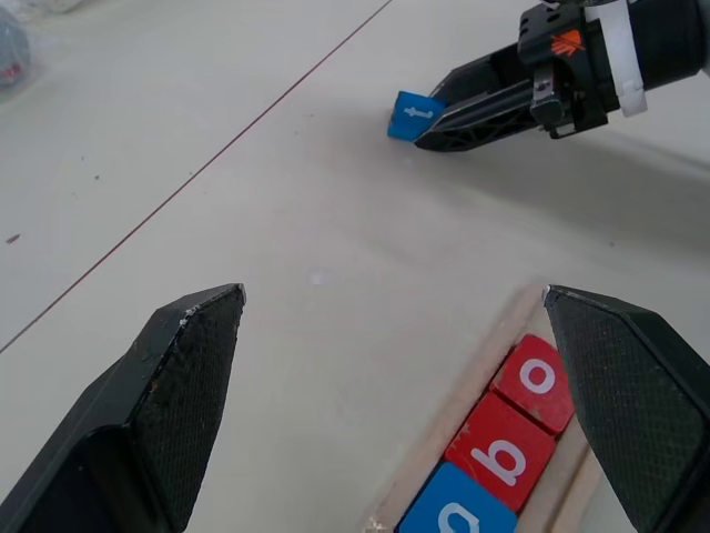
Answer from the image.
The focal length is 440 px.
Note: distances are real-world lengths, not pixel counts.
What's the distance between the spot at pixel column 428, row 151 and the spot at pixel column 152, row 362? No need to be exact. Approx. 21 cm
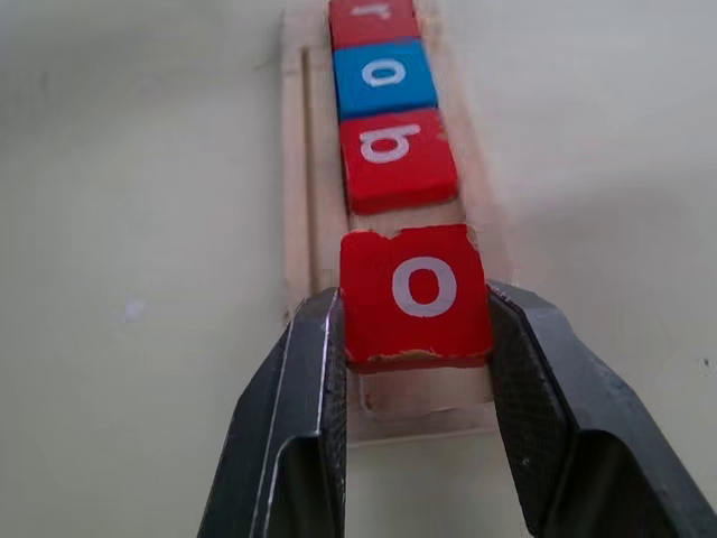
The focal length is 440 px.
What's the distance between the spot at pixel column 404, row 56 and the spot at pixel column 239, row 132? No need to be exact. Approx. 6 cm
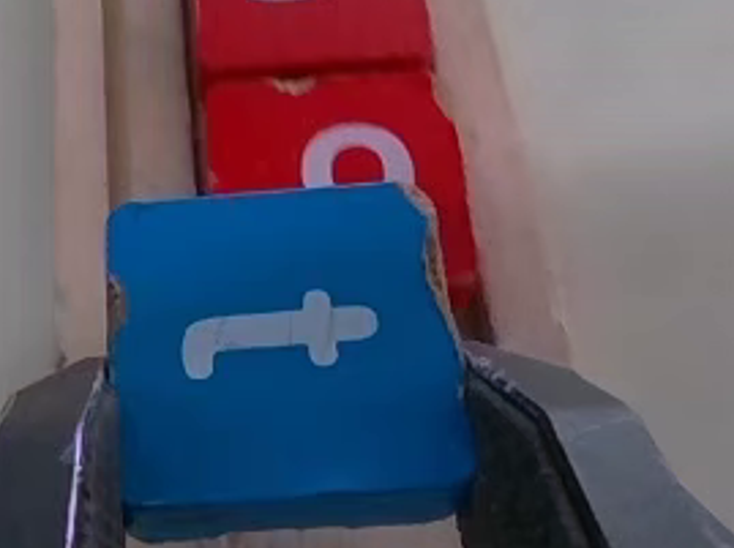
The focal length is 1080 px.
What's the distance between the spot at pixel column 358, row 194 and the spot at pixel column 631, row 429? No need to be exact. Approx. 4 cm
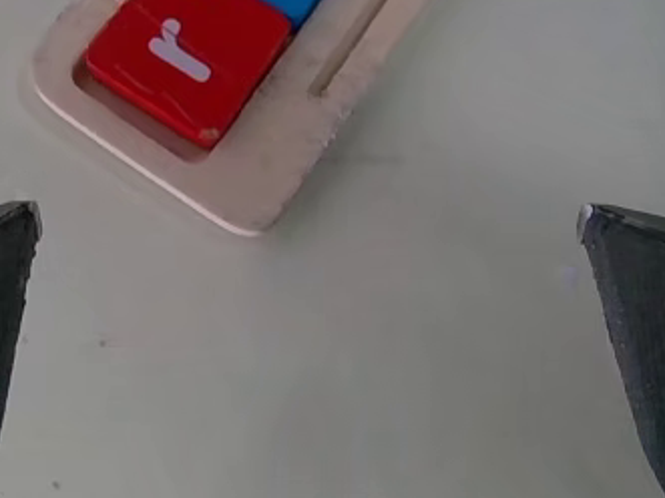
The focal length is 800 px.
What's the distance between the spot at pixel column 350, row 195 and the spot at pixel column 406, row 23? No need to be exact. Approx. 4 cm
